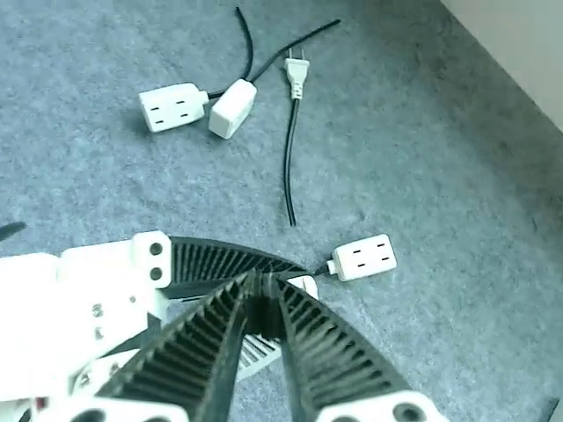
The real-world width of the white plug @ (368, 257) is close to 2.9 centimetres.
Measured along its longest side, the white plug @ (368, 257) is about 5.6 centimetres.
The white plug @ (368, 257) appears at a camera distance of 33.2 centimetres.
